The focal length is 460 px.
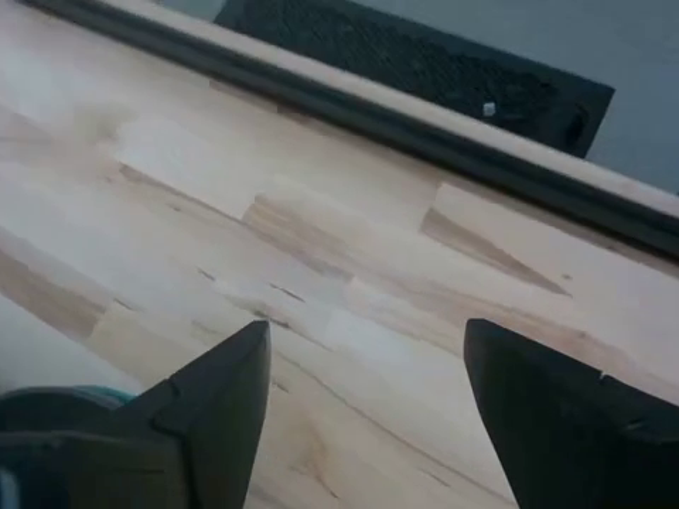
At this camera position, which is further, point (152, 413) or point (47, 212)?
point (47, 212)

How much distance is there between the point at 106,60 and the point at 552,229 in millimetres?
382

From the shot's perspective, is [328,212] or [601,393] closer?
[601,393]

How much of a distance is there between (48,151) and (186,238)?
150 millimetres

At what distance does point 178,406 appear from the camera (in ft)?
0.212

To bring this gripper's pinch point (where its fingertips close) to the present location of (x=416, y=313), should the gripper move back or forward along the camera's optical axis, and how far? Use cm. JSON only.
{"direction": "forward", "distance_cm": 19.2}

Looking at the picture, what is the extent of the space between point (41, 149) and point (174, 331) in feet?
0.658

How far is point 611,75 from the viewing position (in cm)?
126.4

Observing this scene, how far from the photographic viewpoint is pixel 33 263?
0.340m

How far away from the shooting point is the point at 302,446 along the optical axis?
285mm

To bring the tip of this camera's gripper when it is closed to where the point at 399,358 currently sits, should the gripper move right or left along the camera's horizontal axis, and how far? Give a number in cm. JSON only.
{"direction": "right", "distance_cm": 3.1}

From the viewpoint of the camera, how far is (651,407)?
0.211 feet

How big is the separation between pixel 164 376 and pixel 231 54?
0.816 feet

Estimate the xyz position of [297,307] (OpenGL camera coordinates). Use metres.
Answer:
(-0.029, -0.036, -0.310)

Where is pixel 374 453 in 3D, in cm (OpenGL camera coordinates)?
(2.1, -12.2, -28.0)

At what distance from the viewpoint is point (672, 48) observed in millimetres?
1272

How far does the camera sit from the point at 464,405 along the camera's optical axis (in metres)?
0.282

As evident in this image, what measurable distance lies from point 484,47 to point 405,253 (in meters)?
0.495

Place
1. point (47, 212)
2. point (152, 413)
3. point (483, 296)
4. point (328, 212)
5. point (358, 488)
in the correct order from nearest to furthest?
point (152, 413)
point (358, 488)
point (483, 296)
point (328, 212)
point (47, 212)

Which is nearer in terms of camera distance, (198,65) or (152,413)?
(152,413)

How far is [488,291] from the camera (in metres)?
0.300

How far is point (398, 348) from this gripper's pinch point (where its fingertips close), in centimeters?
19.4

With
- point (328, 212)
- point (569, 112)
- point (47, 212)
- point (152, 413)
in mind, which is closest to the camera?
point (152, 413)

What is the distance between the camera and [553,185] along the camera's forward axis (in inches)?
11.95

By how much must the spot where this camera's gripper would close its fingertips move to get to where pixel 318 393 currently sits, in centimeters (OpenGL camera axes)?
(-2.0, -7.0, -18.4)

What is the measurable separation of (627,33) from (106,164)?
1472 mm

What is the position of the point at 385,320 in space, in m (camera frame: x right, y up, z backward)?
(0.030, -0.043, -0.302)
